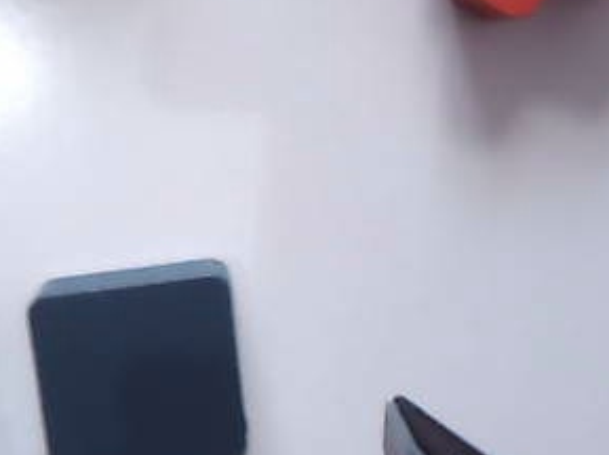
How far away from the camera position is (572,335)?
17.8 centimetres

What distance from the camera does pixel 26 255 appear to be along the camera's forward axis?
16.7 centimetres

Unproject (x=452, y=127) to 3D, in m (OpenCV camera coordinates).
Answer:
(0.025, -0.017, 0.172)

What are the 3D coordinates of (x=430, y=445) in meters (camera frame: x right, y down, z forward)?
(0.013, 0.023, 0.104)

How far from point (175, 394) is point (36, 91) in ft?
0.19

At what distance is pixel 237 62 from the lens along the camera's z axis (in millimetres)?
165

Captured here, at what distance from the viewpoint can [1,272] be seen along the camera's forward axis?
16.7cm

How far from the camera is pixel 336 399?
179 millimetres

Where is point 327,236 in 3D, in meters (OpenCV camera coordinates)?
(0.004, 0.002, 0.173)

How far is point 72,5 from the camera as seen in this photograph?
160mm

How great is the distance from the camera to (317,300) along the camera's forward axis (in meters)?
0.17

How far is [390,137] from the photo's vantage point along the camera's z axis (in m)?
0.17

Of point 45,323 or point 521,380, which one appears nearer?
point 45,323

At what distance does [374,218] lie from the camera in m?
0.17

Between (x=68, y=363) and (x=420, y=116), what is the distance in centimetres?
7.4

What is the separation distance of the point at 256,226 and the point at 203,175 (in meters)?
0.01

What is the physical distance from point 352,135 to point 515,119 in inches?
1.08

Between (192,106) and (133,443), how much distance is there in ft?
0.19
